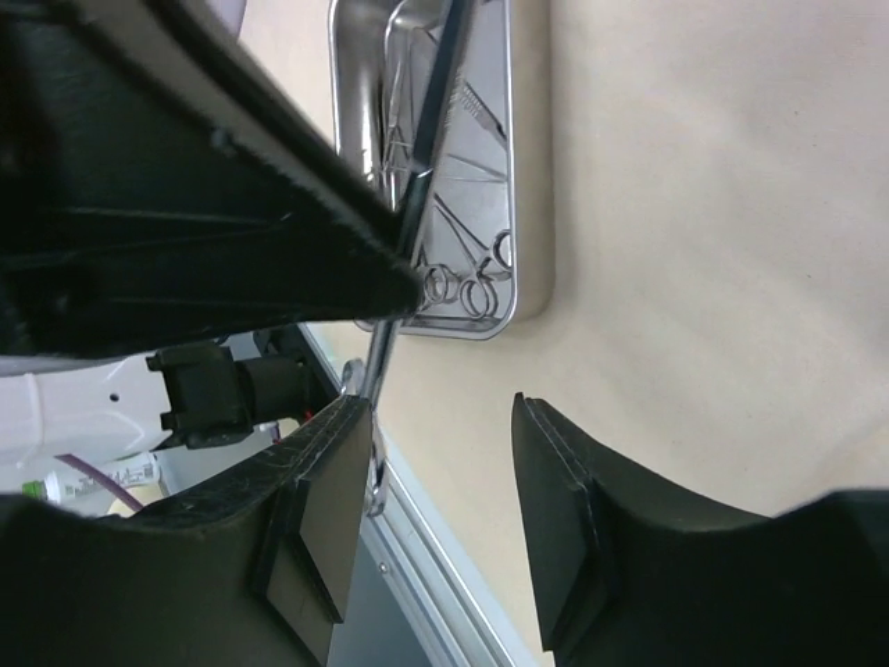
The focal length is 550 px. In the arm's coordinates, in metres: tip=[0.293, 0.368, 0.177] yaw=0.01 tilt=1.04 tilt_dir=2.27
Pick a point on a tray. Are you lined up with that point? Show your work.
Tray: pixel (486, 257)
Spot straight below the gripper: (688, 339)
Error right in the picture ≈ -0.130 m
Error up in the picture ≈ 0.038 m
Picture right, in the arm's axes = (cos(yaw), sin(yaw)) = (cos(0.01), sin(0.01)) = (1.000, 0.010)
Picture up, in the arm's axes = (-sin(yaw), cos(yaw)) = (-0.010, 1.000)
Move = error right * picture right + error up * picture up = -0.130 * (1.000, 0.010) + 0.038 * (-0.010, 1.000) = (-0.130, 0.037) m
Target = tip + move = (0.293, 0.368) + (-0.130, 0.037) = (0.163, 0.405) m
Length of the move = sqrt((-0.130)^2 + 0.037^2) = 0.135 m
Lined up (within 0.02 m)? 0.135 >= 0.02, so no
